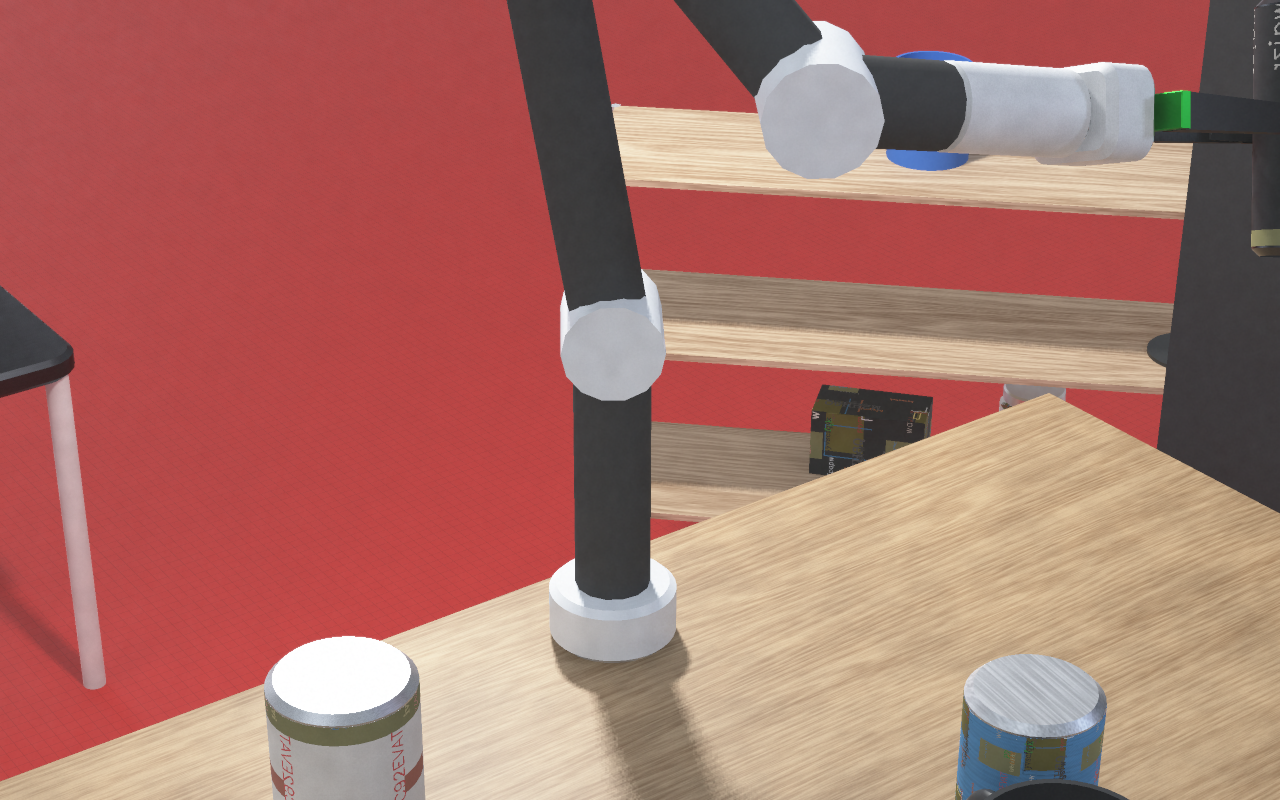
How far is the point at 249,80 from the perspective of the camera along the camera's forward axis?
4.90 meters

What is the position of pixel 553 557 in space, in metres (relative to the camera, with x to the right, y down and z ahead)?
(-0.118, 0.215, 3.196)

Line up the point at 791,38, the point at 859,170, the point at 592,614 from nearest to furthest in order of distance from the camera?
the point at 791,38, the point at 592,614, the point at 859,170

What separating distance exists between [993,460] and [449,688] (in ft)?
1.41

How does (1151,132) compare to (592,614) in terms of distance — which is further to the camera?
(592,614)

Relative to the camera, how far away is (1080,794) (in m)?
1.04

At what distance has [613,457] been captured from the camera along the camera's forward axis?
1277mm

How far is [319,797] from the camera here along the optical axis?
1108 millimetres

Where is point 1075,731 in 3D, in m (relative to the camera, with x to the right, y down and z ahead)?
(0.198, 0.151, 1.065)

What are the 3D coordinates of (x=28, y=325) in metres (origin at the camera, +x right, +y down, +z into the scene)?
(-0.726, -0.089, 2.778)

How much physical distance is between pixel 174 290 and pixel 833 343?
1.81 m

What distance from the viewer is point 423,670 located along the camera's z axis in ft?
4.32

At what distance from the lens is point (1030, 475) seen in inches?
59.82

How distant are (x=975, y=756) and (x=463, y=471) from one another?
7.742ft

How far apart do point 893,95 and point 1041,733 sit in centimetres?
29.8

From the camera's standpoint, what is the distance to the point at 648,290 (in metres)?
1.27

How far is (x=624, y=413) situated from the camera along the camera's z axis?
4.151ft

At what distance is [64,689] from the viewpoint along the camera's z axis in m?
2.91

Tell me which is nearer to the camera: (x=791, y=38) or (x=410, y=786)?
(x=791, y=38)

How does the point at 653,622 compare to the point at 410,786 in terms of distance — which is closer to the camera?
the point at 410,786

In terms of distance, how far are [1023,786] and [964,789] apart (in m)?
0.07

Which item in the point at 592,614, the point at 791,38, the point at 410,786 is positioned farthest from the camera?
the point at 592,614

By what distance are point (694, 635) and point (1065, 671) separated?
301 millimetres
